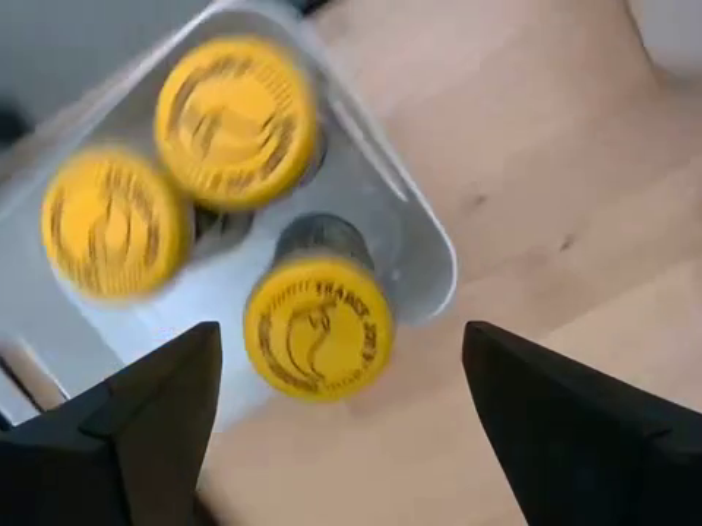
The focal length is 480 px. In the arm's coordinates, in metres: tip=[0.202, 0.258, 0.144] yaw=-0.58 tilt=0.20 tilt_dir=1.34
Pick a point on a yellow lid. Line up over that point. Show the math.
Yellow lid: at (236, 108)
Going straight down, the gripper lands at: (338, 310)
Gap right in the image ≈ -0.030 m
Gap up in the image ≈ 0.060 m
Image right, in the arm's axes = (cos(yaw), sin(yaw)) = (cos(-0.58), sin(-0.58)) = (0.836, -0.548)
Image up, in the arm's axes = (-sin(yaw), cos(yaw)) = (0.548, 0.836)
Move = gap right × image right + gap up × image up = -0.030 × (0.836, -0.548) + 0.060 × (0.548, 0.836) = (0.008, 0.067) m
Target = tip + move = (0.202, 0.258) + (0.008, 0.067) = (0.210, 0.325) m
Length of the move = √(0.008² + 0.067²) = 0.067 m
Already lined up (within 0.02 m)? 0.067 ≥ 0.02, so no
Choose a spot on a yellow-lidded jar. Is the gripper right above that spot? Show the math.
Yellow-lidded jar: at (114, 209)
Going straight down, the gripper lands at: (338, 310)
Gap right in the image ≈ -0.068 m
Gap up in the image ≈ 0.031 m
Image right, in the arm's axes = (cos(yaw), sin(yaw)) = (cos(-0.58), sin(-0.58)) = (0.836, -0.548)
Image up, in the arm's axes = (-sin(yaw), cos(yaw)) = (0.548, 0.836)
Move = gap right × image right + gap up × image up = -0.068 × (0.836, -0.548) + 0.031 × (0.548, 0.836) = (-0.040, 0.063) m
Target = tip + move = (0.202, 0.258) + (-0.040, 0.063) = (0.162, 0.321) m
Length of the move = √((-0.040)² + 0.063²) = 0.075 m
Lined up (within 0.02 m)? 0.075 ≥ 0.02, so no
